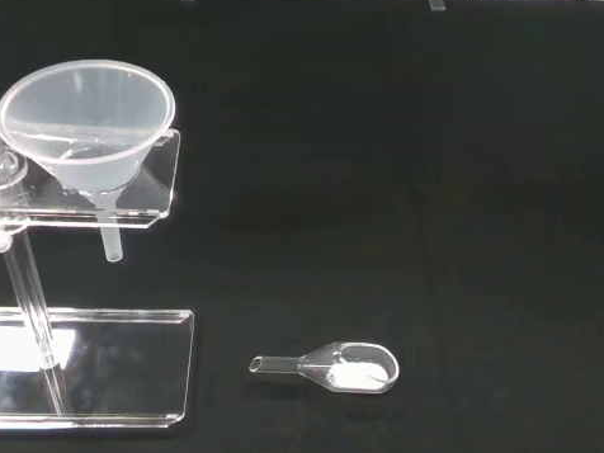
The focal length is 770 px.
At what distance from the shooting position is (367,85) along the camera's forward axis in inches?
32.86

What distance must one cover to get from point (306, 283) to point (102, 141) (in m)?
0.24

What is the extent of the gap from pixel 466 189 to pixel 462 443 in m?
0.27

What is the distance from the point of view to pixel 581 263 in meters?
0.66

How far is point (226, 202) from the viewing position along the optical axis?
0.69 m

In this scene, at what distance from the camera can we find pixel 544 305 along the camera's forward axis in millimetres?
623

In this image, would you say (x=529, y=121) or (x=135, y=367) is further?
(x=529, y=121)

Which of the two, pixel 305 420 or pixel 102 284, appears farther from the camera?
pixel 102 284

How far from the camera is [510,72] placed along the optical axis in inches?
34.20

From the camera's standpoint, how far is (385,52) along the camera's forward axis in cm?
88.3

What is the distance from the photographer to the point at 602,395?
56.4 cm

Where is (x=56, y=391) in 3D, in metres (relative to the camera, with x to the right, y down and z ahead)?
(-0.169, 0.114, 0.537)

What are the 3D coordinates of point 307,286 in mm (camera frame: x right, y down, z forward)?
(5, 48, 622)

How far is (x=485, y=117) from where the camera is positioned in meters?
0.81

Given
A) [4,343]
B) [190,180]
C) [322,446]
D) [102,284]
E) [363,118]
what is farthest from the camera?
[363,118]

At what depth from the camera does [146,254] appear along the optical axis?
2.089 ft

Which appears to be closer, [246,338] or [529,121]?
[246,338]

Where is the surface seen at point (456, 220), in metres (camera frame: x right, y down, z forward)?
(0.137, -0.006, 0.690)

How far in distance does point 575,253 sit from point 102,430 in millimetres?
413

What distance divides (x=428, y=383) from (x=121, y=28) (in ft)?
1.83

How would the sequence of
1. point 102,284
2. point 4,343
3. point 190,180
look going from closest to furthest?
1. point 4,343
2. point 102,284
3. point 190,180

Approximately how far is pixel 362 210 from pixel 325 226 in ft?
0.14

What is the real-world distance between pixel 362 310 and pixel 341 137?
0.728 feet
